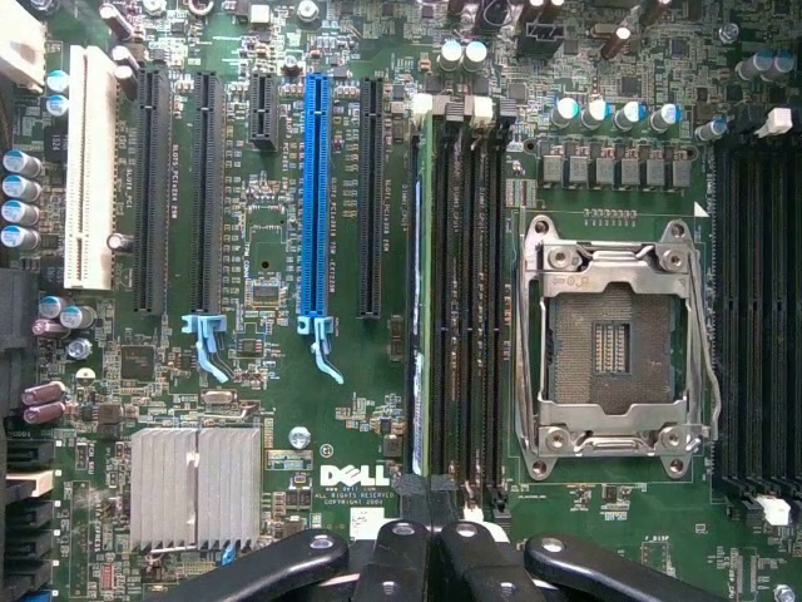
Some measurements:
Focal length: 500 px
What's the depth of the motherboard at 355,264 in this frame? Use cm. The motherboard at 355,264 sits about 19.4 cm away.
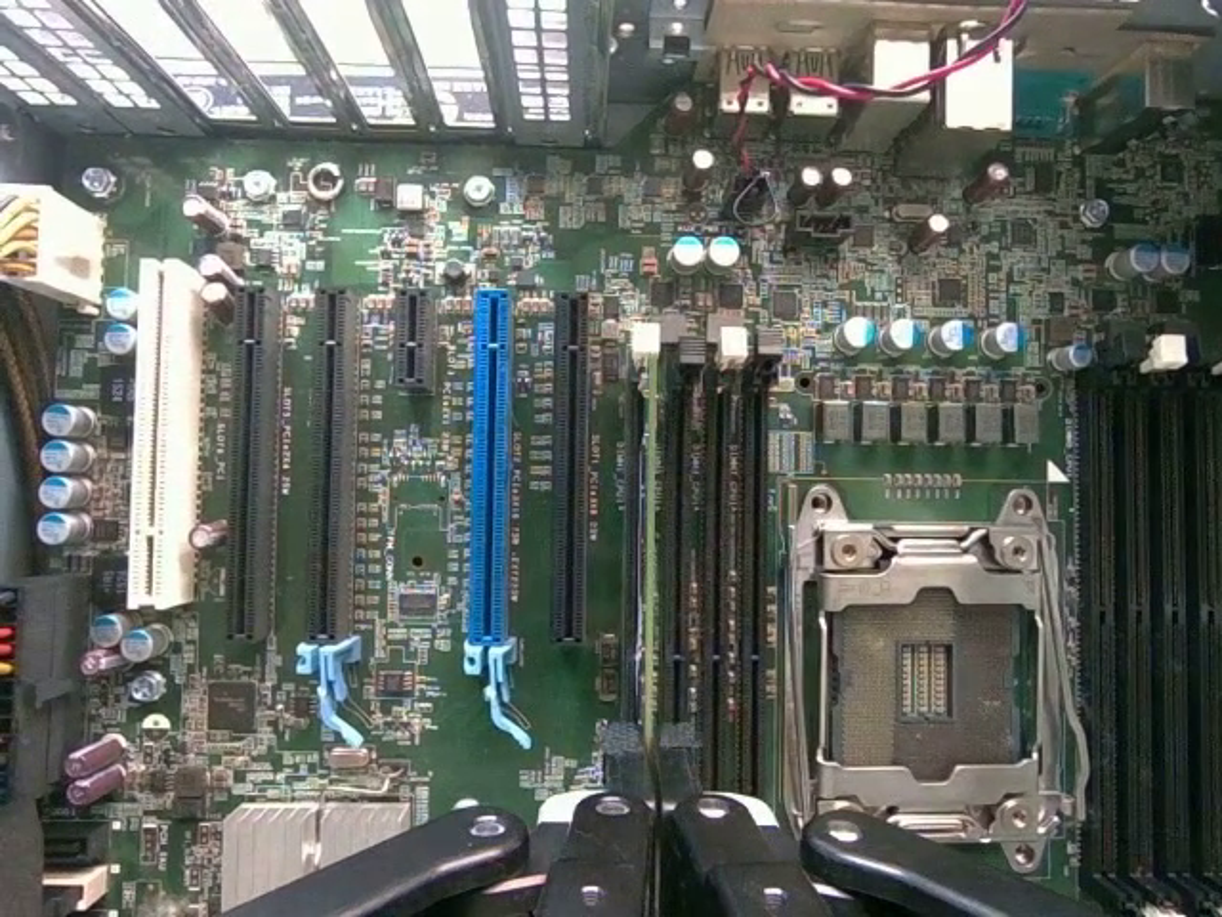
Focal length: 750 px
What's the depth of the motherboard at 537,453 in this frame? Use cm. The motherboard at 537,453 sits about 20.3 cm away.
